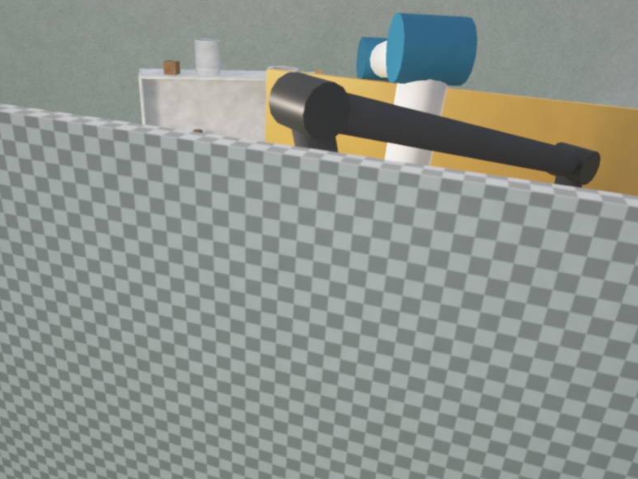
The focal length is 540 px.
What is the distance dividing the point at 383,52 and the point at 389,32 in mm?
200

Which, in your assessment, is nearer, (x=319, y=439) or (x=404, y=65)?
(x=319, y=439)

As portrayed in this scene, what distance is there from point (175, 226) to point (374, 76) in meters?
1.067

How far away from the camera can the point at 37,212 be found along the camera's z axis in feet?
1.317

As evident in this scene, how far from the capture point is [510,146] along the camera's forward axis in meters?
0.817

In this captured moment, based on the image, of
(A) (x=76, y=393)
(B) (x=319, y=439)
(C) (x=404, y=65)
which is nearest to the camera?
(B) (x=319, y=439)

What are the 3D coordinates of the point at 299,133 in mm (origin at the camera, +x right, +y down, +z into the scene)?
(-21, -118, 594)

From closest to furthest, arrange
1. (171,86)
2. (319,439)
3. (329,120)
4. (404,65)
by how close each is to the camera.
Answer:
(319,439)
(329,120)
(404,65)
(171,86)

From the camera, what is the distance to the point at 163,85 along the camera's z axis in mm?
1893

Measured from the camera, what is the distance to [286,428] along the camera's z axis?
1.353ft

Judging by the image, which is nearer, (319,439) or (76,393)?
(319,439)

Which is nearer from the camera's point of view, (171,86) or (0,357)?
(0,357)

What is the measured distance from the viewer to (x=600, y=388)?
0.321 m

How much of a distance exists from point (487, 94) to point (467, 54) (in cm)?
44.7

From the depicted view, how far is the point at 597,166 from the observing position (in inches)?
38.80

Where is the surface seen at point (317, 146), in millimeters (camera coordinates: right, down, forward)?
(-1, -104, 599)

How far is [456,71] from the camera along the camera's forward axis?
0.849 meters

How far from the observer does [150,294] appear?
400 millimetres

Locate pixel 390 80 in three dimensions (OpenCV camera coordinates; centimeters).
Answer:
(11.9, -26.5, 89.3)

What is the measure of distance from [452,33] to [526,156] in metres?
0.223

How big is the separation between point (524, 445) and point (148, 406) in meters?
0.295

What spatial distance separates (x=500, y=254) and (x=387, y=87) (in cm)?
107.3

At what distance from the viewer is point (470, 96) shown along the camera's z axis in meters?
1.260
